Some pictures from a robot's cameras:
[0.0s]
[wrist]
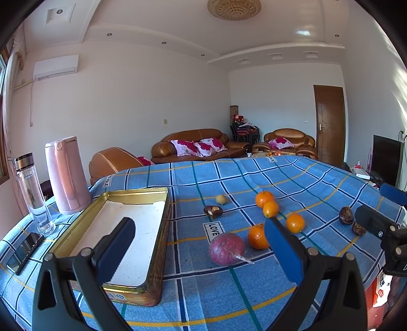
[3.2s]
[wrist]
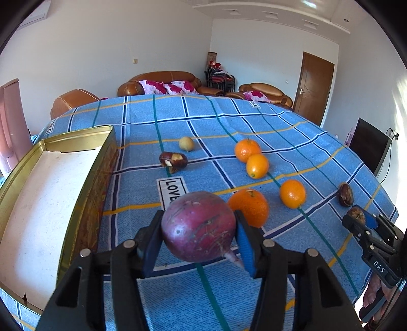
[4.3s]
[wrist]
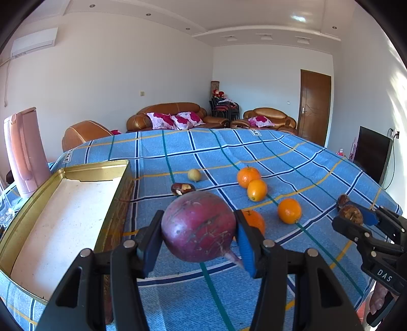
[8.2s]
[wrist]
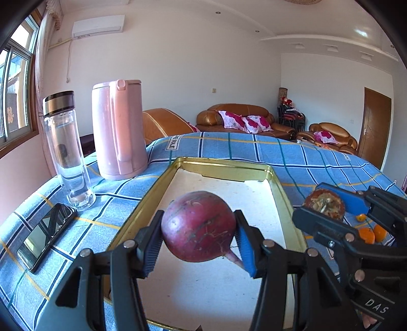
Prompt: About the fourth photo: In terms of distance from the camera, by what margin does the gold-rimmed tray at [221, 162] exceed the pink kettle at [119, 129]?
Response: 0.2 feet.

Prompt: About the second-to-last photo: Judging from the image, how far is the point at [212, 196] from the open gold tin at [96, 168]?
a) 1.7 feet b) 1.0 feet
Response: b

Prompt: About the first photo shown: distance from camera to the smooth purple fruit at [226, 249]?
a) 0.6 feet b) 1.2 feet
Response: a

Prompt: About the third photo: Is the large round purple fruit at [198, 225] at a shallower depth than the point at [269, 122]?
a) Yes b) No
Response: a

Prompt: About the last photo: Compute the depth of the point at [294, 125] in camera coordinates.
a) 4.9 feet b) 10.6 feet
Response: b

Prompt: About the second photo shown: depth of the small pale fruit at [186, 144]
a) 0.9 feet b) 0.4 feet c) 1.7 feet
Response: a

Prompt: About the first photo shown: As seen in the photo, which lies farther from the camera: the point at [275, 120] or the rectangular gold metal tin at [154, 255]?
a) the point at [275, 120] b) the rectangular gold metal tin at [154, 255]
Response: a

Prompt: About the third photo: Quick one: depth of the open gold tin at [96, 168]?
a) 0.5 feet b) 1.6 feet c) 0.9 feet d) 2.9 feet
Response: c

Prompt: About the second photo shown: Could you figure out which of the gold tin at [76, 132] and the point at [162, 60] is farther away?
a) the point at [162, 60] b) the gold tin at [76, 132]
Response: a

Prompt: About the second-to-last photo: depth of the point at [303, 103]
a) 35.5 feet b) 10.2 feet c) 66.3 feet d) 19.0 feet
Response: b

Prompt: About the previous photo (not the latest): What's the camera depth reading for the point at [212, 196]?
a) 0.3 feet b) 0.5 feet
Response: a

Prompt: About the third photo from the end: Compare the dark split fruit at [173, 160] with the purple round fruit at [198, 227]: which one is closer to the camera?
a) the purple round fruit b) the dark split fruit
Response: a

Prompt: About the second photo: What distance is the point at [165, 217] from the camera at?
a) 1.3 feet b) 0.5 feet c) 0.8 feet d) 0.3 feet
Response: d

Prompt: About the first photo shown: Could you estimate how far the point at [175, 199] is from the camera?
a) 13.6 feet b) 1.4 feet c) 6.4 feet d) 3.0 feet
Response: b

